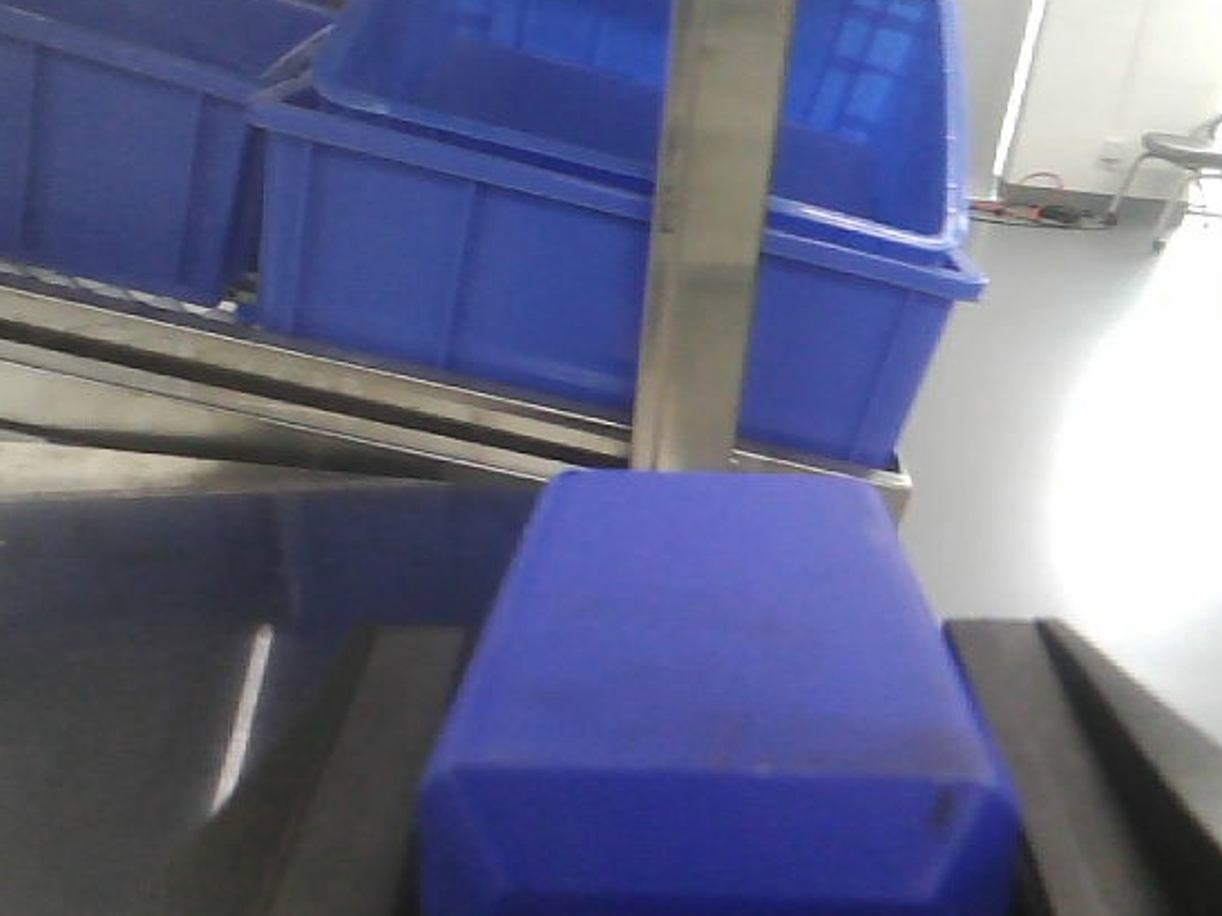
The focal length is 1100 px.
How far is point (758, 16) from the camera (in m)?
0.560
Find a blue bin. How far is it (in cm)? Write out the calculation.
Position in the image: (713, 756)
Edges: (447, 720), (979, 720)
Span in pixels = 979 - 447 = 532 px
Real span ≈ 3.9 cm
Distance = focal length · real span / span in pixels = 1100 · 3.9 / 532 = 8.1 cm
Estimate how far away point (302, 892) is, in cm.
7.4
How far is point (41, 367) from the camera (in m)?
0.662
